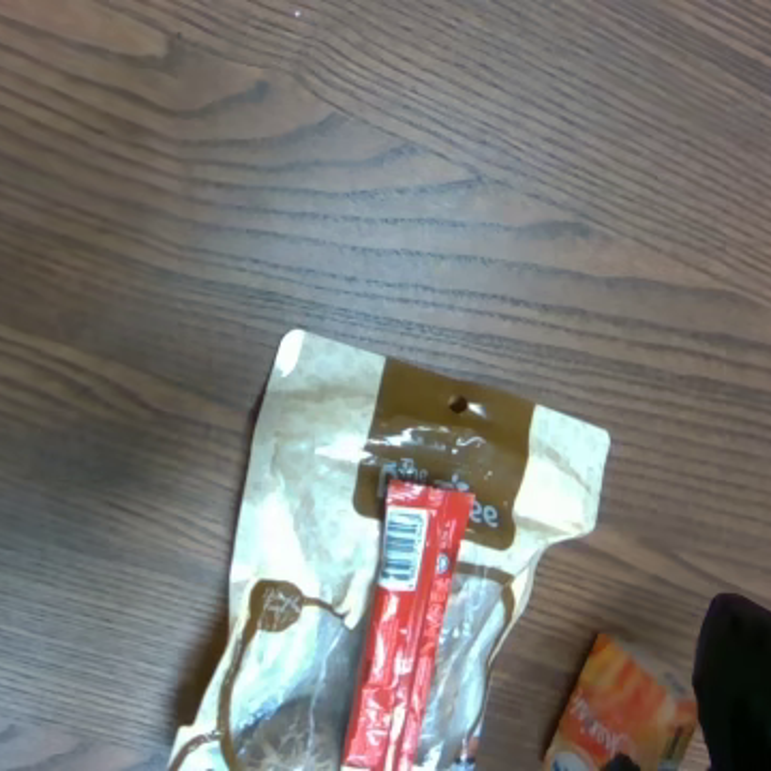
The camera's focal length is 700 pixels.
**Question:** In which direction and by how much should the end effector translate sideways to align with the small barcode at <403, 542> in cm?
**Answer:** 3.3 centimetres to the right

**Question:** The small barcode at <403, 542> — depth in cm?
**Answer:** around 26.4 centimetres

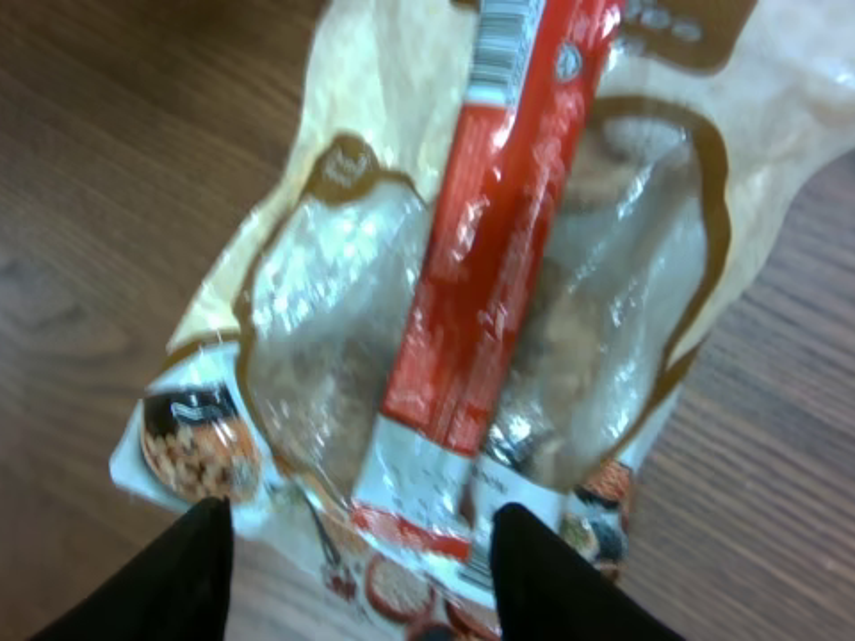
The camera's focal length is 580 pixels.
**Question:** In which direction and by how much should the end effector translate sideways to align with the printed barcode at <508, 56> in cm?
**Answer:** 3.3 centimetres to the right

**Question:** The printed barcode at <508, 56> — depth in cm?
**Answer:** around 13.5 centimetres

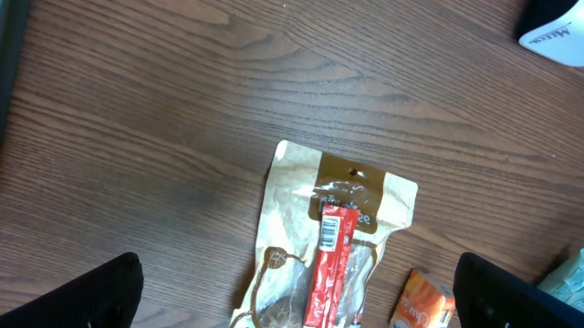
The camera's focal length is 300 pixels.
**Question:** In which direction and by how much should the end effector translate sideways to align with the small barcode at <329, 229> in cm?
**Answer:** 3.3 centimetres to the right

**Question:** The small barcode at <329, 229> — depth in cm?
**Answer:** around 26.4 centimetres

